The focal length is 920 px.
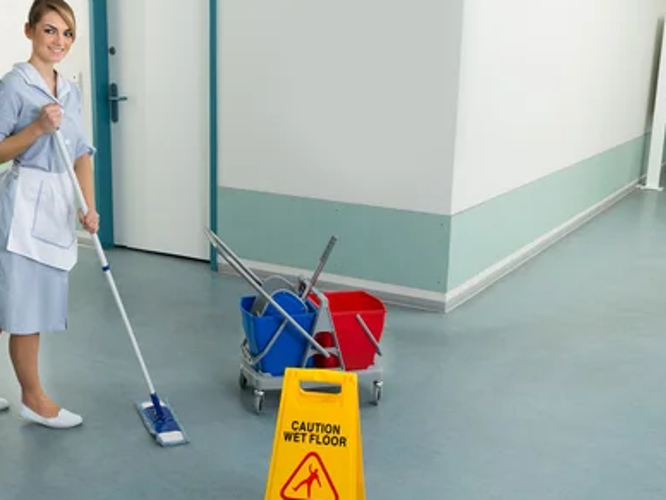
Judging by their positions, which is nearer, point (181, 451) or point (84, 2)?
point (181, 451)

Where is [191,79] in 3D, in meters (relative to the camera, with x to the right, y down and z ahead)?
(-0.89, -1.06, 5.72)

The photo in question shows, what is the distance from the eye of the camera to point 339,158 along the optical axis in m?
5.18

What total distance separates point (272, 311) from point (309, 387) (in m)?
0.35

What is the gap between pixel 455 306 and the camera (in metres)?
5.14

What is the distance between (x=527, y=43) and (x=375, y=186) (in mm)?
1435

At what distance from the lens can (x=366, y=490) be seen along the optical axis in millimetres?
3060

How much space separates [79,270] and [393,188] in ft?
6.77

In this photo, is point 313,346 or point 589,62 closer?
point 313,346

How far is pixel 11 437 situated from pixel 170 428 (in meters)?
0.59

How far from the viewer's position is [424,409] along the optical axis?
3751mm

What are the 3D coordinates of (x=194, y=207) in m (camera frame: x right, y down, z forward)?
(-0.89, -0.28, 5.90)

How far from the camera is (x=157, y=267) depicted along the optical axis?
19.1ft

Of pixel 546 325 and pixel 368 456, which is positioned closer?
pixel 368 456

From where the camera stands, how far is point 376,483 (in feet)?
10.2

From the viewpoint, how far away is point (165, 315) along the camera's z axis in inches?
191

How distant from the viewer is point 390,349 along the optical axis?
4.43 meters

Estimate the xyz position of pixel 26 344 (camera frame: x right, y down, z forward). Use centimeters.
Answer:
(-112, 35, 331)

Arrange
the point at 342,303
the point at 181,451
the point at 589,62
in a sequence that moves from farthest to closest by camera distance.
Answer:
the point at 589,62
the point at 342,303
the point at 181,451

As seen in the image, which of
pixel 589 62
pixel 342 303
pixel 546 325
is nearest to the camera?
pixel 342 303

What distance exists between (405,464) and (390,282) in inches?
79.3

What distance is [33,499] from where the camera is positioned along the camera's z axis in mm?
2896

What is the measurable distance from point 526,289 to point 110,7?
126 inches
